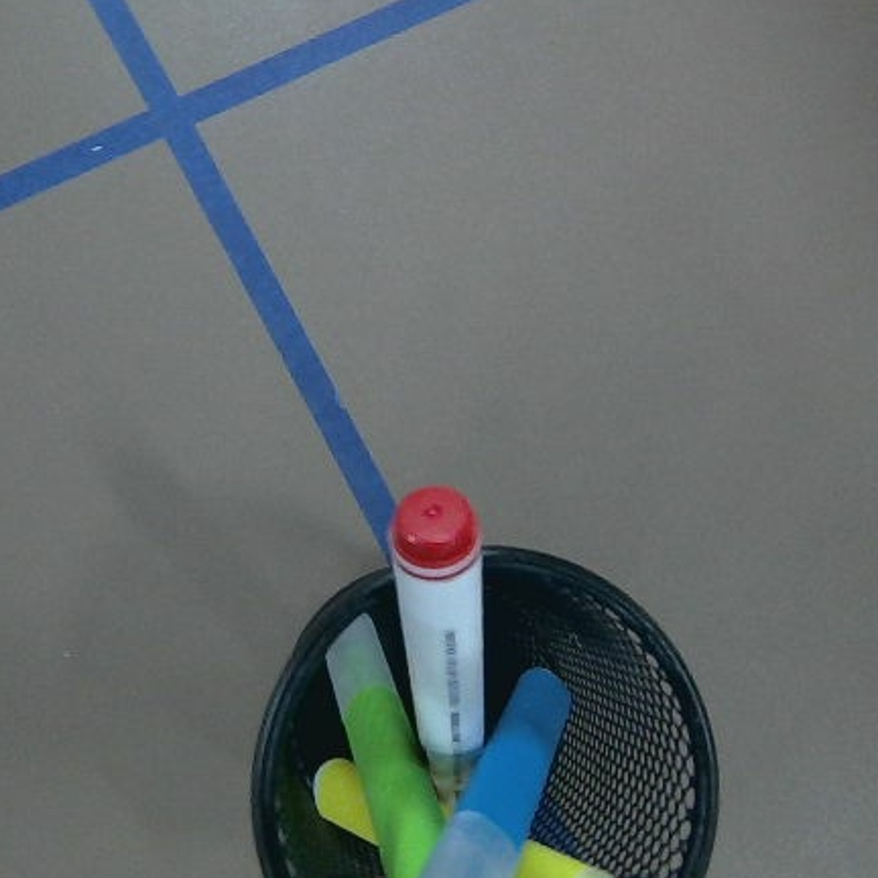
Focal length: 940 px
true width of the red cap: 1.4 centimetres
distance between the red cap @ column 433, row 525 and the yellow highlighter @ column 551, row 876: 8.0 centimetres
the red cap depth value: 15.4 centimetres
